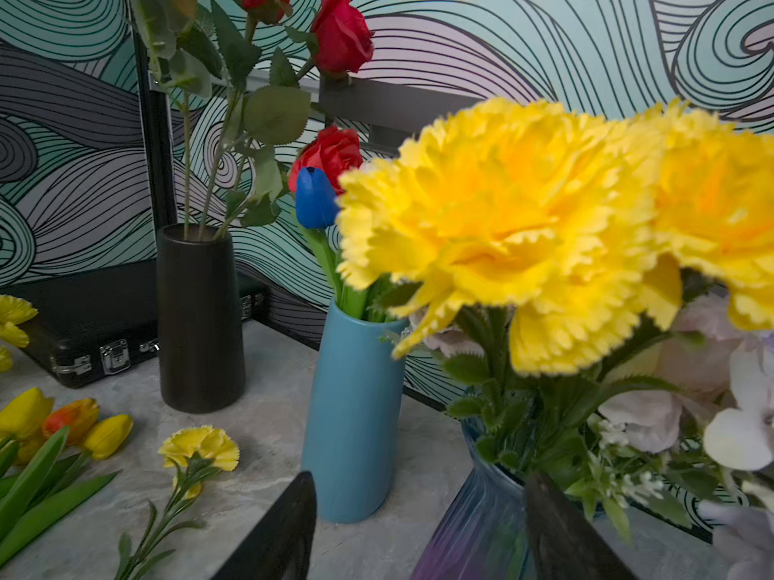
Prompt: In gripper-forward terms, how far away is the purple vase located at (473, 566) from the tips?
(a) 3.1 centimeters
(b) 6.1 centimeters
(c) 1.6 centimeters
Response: b

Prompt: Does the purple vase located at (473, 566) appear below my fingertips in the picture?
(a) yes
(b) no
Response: a

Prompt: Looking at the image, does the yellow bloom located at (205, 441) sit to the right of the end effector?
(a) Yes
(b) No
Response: b

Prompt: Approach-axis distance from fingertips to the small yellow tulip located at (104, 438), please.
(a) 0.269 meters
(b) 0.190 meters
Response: b

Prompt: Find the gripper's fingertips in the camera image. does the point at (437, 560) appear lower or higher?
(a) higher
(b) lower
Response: b

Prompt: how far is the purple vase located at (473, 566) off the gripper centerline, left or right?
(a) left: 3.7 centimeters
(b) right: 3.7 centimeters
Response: b

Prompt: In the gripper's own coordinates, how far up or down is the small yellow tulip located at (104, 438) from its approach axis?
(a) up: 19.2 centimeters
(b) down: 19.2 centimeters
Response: b

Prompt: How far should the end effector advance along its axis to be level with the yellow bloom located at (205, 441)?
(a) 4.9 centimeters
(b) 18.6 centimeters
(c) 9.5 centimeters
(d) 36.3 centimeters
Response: b

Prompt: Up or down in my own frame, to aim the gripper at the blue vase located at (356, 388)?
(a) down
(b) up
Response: a

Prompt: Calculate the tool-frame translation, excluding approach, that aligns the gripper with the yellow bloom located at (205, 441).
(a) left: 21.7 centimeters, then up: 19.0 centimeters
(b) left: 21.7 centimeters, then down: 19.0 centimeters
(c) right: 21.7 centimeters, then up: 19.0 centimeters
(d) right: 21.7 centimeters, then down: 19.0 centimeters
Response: b

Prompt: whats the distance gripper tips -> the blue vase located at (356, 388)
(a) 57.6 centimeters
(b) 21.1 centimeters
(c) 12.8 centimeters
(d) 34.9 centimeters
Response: b

